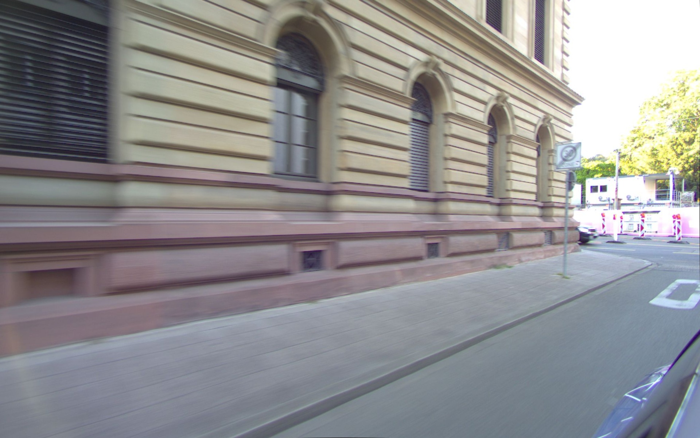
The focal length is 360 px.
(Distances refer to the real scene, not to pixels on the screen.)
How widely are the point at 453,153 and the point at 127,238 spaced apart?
22.7 ft

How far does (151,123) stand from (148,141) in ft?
0.70

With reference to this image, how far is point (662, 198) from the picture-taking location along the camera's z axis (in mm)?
35528

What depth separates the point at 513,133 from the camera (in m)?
10.7

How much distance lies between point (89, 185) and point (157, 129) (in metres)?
0.98

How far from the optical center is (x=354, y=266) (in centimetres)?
635

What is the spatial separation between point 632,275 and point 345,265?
7.89 m

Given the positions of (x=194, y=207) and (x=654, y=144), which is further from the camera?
(x=654, y=144)

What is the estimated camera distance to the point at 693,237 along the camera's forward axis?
2053cm

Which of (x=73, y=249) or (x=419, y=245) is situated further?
(x=419, y=245)

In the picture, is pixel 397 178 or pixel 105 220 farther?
pixel 397 178

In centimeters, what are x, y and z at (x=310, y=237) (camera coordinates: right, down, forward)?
(-56, 35, 579)

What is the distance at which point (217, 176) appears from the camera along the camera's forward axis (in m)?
4.79

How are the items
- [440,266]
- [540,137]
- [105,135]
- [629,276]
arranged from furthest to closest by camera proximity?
1. [540,137]
2. [629,276]
3. [440,266]
4. [105,135]

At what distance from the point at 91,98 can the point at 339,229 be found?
3.75 m

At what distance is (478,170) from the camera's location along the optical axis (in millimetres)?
9384

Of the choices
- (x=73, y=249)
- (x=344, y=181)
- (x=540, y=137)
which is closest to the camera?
(x=73, y=249)

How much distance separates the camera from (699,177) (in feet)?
134

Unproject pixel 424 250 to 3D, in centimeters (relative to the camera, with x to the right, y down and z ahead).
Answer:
(168, 74, 766)

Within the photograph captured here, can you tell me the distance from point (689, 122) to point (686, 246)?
46165 millimetres

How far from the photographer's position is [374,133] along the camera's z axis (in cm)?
685

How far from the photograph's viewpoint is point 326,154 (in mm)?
6584

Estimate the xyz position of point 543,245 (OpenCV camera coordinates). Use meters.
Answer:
(6.50, 0.96, 11.85)
